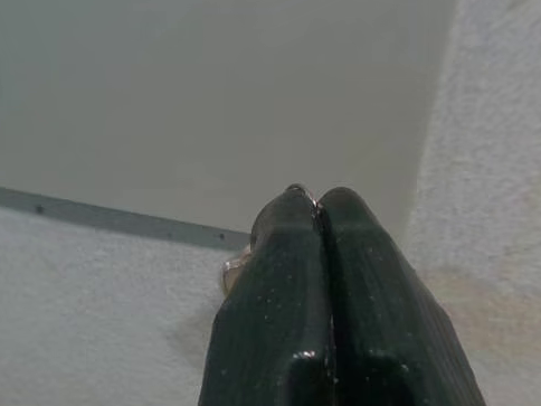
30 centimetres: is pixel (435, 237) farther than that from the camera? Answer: no
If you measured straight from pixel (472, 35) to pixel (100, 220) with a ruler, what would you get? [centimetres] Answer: about 16.6 centimetres
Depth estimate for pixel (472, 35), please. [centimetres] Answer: about 13.7 centimetres
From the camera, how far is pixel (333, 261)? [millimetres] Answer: about 72 millimetres
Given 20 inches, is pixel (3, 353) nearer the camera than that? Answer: yes
